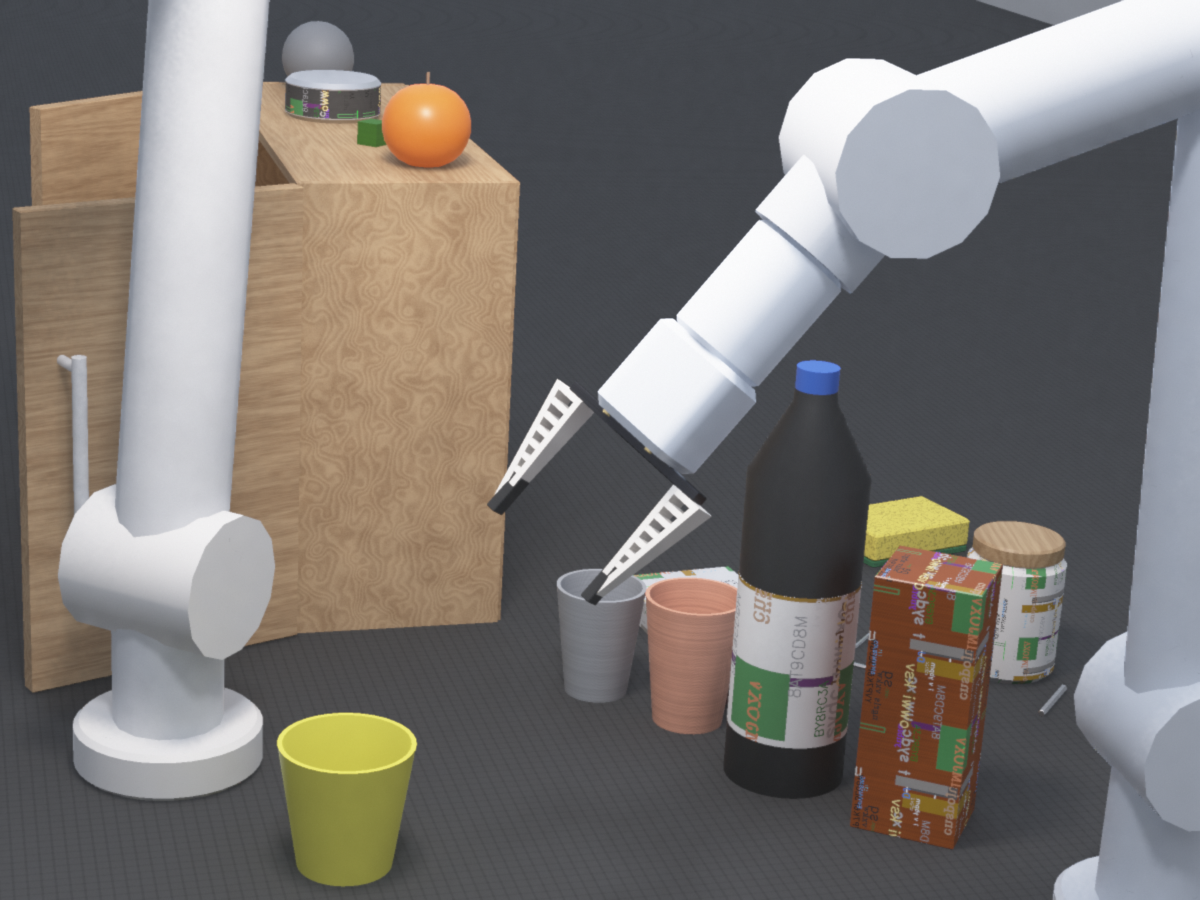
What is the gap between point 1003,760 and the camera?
1.71 m

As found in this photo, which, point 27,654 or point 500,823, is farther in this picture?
point 27,654

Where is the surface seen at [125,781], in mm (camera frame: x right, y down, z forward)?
(-328, 229, 1566)

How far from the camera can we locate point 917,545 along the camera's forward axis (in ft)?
6.90

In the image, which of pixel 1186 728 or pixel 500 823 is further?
pixel 500 823

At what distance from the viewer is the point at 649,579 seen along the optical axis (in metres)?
1.95

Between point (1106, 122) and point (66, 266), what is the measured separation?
2.545ft

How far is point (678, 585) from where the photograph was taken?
5.737 feet

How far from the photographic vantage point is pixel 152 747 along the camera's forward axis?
1573 millimetres

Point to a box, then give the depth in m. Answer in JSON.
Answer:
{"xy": [925, 695], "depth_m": 1.544}

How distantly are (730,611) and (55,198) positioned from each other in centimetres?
75.8

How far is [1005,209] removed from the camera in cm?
367.2

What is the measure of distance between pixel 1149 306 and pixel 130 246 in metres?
1.81

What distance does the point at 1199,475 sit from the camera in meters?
1.32

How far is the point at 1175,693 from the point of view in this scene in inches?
53.59

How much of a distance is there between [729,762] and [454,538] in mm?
347

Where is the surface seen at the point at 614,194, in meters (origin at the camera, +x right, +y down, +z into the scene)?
(0.023, -0.408, 3.614)

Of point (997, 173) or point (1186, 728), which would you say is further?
point (1186, 728)
